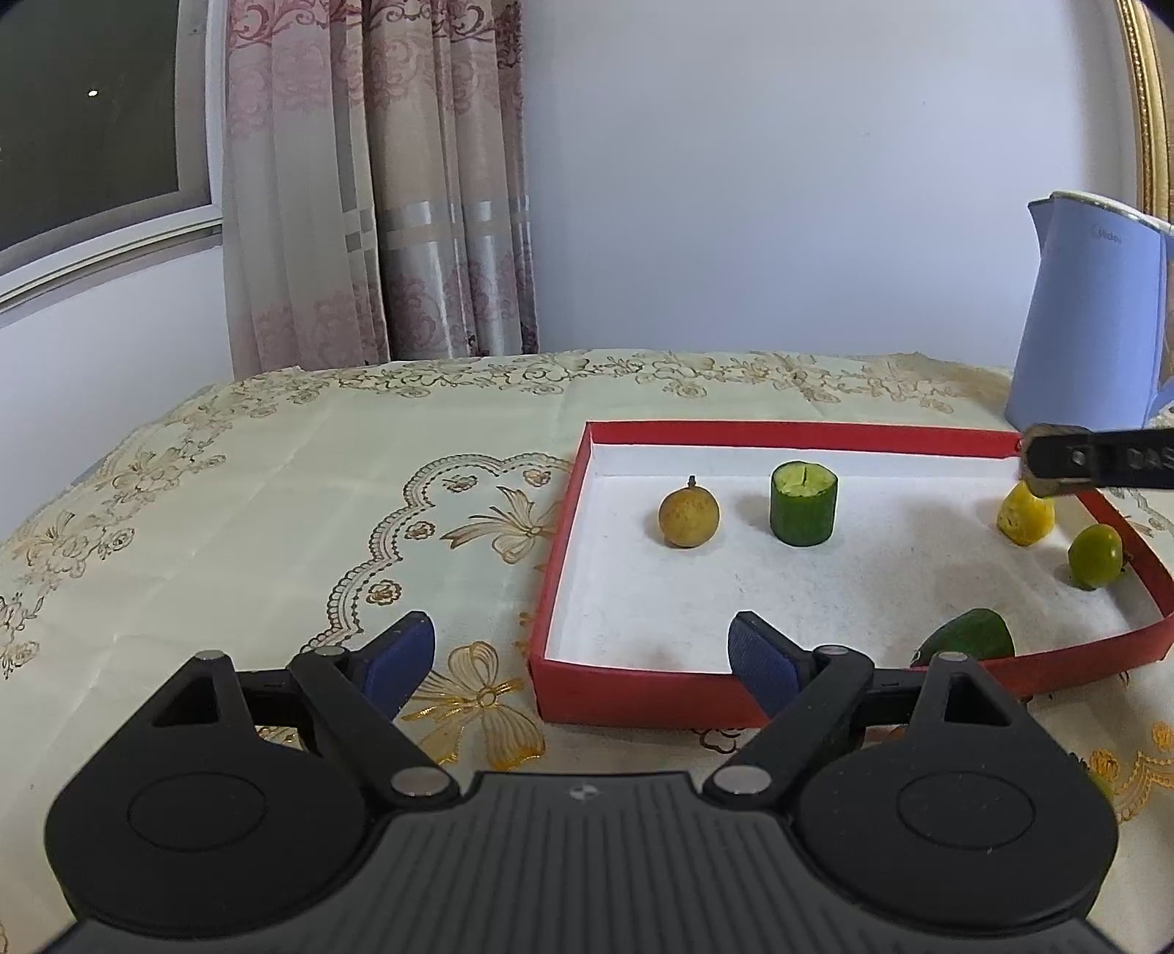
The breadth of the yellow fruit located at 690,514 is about 3.0 cm.
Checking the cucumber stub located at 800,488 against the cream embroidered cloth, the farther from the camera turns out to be the cream embroidered cloth.
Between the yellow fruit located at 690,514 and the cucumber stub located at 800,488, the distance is 5.5 cm.
